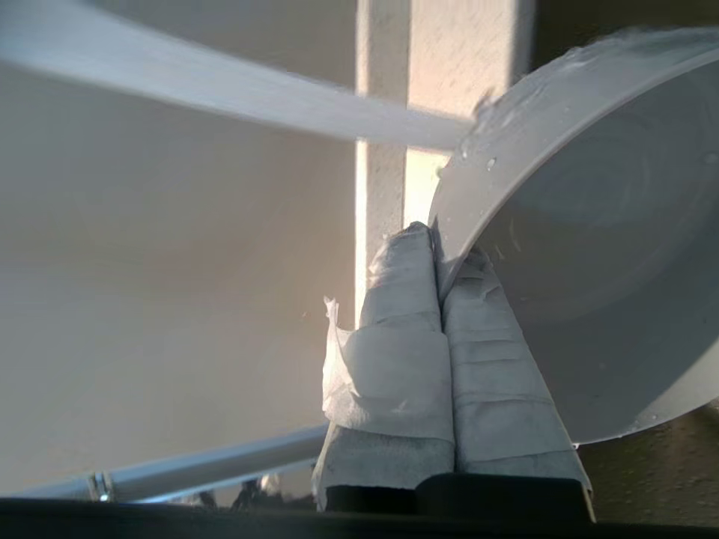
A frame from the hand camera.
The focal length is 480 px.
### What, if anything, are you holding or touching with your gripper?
The wrapped fingers are gripping the rim of a round, pale container.

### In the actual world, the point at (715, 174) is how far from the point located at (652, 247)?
roughly 3.4cm

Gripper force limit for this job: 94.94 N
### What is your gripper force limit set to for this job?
94.94 N

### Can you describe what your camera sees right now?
Two gripper fingers wrapped in pale tape are at the rim of a round, grey-white container, with a long pale bar or handle extending to the left and a plain greyish surface behind.

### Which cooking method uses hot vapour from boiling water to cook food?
Steaming

